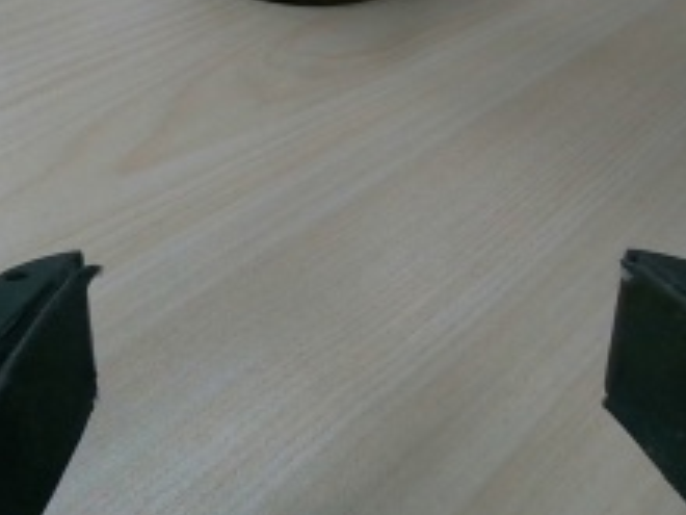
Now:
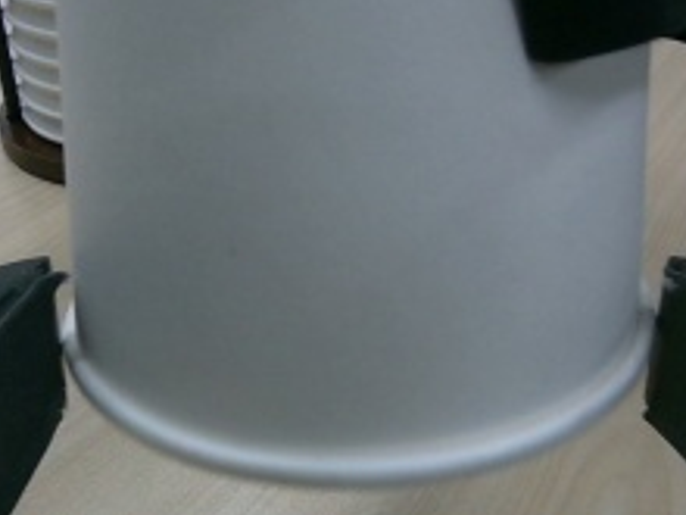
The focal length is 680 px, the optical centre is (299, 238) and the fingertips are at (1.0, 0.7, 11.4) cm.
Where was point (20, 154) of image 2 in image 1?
out of view
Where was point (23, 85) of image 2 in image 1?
out of view
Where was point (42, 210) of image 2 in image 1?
[232, 19]
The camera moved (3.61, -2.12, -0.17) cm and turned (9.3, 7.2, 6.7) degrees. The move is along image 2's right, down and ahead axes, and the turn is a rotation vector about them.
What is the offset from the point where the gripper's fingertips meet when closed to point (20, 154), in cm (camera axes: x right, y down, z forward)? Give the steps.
Match in image 1: out of view, so can't triangulate
Depth ≈ 28.8 cm
Right of the camera = (x − centre x) × depth ÷ focal length = (20 − 299) × 28.8 ÷ 680 = -11.8 cm
Down from the camera = (y − centre y) × depth ÷ focal length = (154 − 238) × 28.8 ÷ 680 = -3.6 cm
Offset = (right, down, depth) − fingertips = (-11.8, -3.6, 28.8) − (1.0, 0.7, 11.4) = (-12.8, -4.3, 17.4) cm
Between the fingers? no
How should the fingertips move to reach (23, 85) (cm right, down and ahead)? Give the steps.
Match in image 1: out of view, so can't triangulate
Depth ≈ 28.2 cm
Right of the camera = (x − centre x) × depth ÷ focal length = (23 − 299) × 28.2 ÷ 680 = -11.4 cm
Down from the camera = (y − centre y) × depth ÷ focal length = (85 − 238) × 28.2 ÷ 680 = -6.3 cm
Offset = (right, down, depth) − fingertips = (-11.4, -6.3, 28.2) − (1.0, 0.7, 11.4) = (-12.4, -7.0, 16.8) cm
Between the fingers? no
